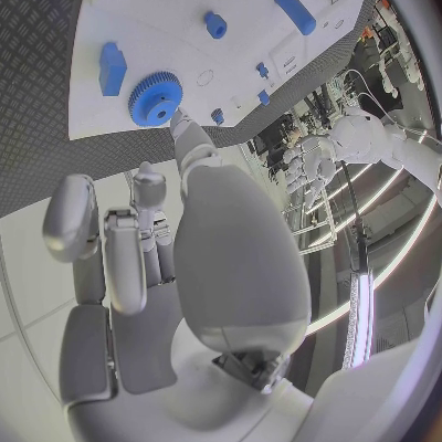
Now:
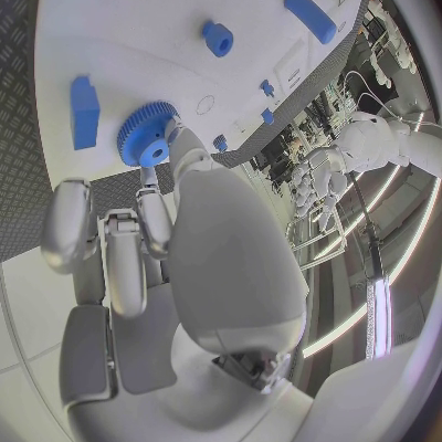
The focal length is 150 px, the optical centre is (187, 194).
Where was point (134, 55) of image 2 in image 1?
[151, 32]
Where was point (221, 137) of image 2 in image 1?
[219, 110]
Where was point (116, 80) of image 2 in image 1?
[135, 48]
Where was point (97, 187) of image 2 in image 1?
[106, 142]
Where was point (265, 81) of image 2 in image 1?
[261, 63]
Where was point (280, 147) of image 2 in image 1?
[279, 135]
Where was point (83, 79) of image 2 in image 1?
[112, 44]
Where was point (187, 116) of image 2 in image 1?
[189, 86]
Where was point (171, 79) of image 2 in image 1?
[178, 52]
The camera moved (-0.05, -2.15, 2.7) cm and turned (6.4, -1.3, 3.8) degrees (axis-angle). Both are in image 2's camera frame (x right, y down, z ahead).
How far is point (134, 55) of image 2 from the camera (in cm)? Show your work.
In image 1: (151, 32)
Lens distortion: too large to triangulate
Estimated depth ≈ 6.7 cm
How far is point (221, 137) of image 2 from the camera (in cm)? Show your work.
In image 1: (219, 110)
Lens distortion: too large to triangulate
Estimated depth ≈ 23.9 cm
